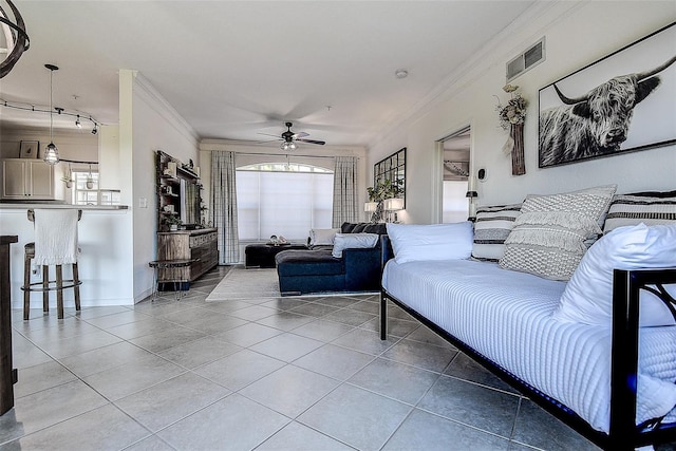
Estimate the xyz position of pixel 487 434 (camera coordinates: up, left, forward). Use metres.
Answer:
(-0.90, -0.64, 1.36)

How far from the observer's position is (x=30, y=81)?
13.0ft

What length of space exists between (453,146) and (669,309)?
22.0ft

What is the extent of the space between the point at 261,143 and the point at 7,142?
15.2ft

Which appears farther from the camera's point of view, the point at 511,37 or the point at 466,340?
the point at 511,37

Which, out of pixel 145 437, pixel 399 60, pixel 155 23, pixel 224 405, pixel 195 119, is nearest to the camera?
pixel 145 437

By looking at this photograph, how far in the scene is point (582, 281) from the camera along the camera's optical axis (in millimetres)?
936

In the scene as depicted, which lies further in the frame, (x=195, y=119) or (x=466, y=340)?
(x=195, y=119)

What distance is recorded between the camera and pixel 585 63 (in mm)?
2188

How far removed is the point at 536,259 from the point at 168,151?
16.8ft

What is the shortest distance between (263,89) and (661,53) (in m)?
3.84

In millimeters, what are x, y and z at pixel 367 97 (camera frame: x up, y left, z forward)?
(1827, -415, 4543)

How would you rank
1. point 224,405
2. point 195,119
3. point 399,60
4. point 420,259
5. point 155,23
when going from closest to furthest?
point 224,405, point 420,259, point 155,23, point 399,60, point 195,119

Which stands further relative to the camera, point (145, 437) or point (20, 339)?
point (20, 339)

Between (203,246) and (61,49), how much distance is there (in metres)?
3.04

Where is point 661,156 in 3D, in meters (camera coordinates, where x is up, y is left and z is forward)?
(0.38, -1.77, 1.74)

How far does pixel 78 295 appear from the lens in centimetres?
332

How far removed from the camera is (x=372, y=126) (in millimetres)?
5996

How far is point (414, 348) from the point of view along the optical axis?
234 cm

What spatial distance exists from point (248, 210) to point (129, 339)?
206 inches

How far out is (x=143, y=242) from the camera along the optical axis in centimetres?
400

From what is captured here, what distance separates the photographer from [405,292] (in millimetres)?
2111

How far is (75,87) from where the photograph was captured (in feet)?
13.6
